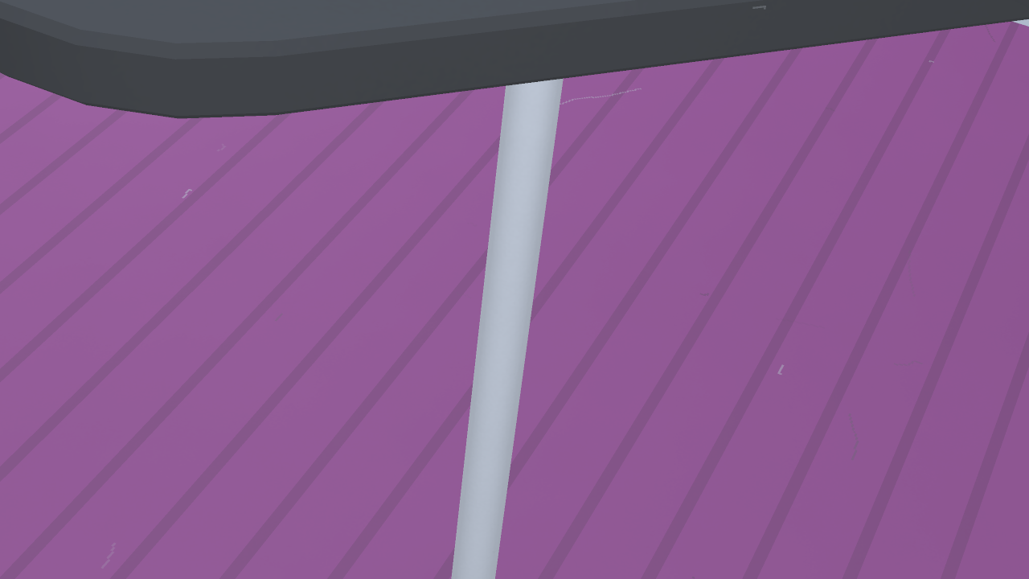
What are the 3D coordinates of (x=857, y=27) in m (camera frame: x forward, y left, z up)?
(0.172, -0.035, 0.027)

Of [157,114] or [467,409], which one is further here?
[467,409]

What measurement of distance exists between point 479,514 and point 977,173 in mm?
383

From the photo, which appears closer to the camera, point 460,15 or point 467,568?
point 460,15

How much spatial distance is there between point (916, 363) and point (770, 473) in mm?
81

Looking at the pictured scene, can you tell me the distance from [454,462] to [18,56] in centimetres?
37.6

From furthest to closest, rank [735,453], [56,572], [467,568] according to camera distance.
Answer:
[735,453] → [56,572] → [467,568]

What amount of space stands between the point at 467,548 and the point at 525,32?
213 millimetres

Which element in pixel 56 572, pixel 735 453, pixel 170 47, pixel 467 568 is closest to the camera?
pixel 170 47

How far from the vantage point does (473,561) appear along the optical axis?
1.170 ft

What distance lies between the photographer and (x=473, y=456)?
33.7 cm

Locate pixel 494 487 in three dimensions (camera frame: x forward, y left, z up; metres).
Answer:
(0.342, 0.004, -0.040)

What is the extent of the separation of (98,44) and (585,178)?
1.623 feet

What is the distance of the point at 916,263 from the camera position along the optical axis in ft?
2.025

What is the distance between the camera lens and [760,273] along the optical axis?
60.4 centimetres

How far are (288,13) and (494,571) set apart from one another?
0.227 m

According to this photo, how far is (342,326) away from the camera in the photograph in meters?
0.561

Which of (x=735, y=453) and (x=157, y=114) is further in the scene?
(x=735, y=453)

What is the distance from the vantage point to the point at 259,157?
628 mm

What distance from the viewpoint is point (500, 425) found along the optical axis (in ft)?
1.084

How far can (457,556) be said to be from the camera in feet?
1.178

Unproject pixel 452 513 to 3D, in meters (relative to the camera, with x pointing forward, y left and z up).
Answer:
(0.502, 0.019, -0.067)

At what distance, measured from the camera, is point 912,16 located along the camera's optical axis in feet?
0.569
